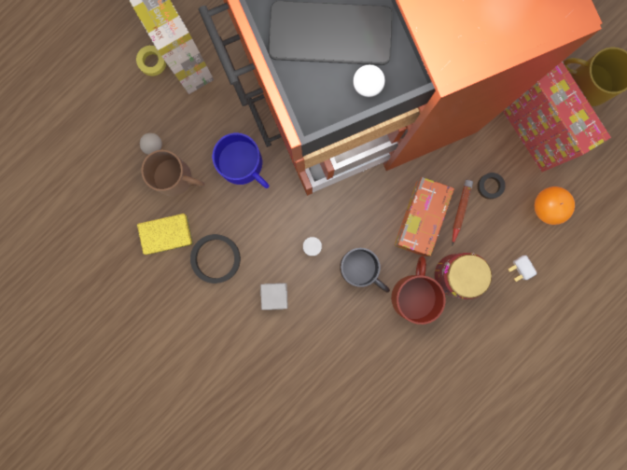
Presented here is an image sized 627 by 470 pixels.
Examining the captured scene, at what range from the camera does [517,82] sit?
3.083ft

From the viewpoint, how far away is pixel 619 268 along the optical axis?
1390mm

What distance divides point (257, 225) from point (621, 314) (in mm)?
732

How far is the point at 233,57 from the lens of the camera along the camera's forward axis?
1.41m

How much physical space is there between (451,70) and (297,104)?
211mm

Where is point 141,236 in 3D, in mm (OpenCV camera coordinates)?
(-334, 3, 1363)

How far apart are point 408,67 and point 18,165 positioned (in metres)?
0.87

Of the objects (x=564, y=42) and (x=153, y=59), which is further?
(x=153, y=59)

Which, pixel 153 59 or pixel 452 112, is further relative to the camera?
pixel 153 59

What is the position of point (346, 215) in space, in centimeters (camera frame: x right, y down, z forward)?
(6.5, -3.8, 139.5)

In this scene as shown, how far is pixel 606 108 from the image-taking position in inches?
55.30

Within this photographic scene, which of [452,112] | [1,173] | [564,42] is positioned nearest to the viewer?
[564,42]

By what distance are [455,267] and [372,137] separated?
1.190 feet

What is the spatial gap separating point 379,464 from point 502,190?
22.99 inches

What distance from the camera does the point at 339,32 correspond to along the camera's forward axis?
90.8 centimetres

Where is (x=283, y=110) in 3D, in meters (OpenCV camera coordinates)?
(-0.035, -0.143, 0.807)

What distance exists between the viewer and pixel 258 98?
1.34m

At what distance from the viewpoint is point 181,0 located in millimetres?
1416

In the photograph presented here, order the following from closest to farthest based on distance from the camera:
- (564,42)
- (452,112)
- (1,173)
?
(564,42) < (452,112) < (1,173)

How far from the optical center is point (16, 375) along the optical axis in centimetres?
138.1

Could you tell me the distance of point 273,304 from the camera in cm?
133.9

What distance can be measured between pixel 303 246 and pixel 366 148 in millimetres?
224
